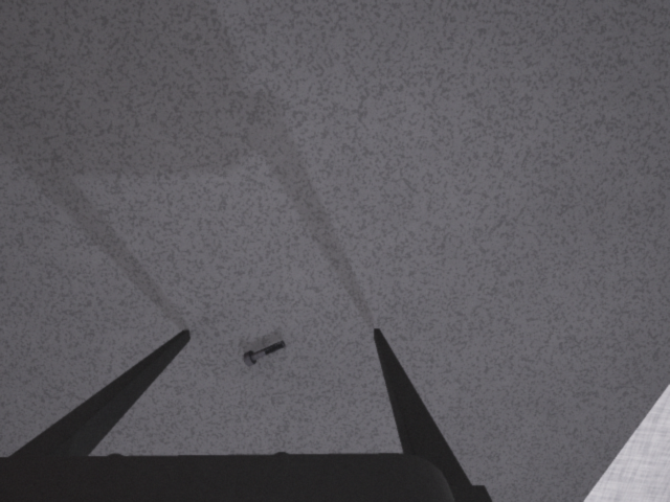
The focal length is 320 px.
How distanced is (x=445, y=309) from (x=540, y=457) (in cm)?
11.7

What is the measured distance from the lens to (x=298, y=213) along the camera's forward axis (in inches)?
6.33

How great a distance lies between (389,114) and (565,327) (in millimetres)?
151

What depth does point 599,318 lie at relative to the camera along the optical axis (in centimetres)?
17.6

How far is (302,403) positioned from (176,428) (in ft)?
0.244

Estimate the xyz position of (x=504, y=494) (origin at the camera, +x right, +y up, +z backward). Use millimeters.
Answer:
(106, -152, -198)

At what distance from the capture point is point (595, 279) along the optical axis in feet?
0.563

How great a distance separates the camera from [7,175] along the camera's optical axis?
0.505 feet

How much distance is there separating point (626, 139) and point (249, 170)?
0.187 metres

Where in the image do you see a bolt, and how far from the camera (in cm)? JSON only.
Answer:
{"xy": [262, 352], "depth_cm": 16.9}

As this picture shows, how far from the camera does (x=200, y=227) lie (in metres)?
0.161

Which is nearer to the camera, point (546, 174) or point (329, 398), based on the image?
point (546, 174)

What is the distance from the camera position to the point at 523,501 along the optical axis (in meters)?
0.200

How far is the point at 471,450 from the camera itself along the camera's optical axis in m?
0.191

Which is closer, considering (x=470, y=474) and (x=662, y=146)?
(x=662, y=146)

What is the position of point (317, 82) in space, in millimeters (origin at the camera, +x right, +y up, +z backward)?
(-8, 79, -149)

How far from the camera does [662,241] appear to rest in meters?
0.168
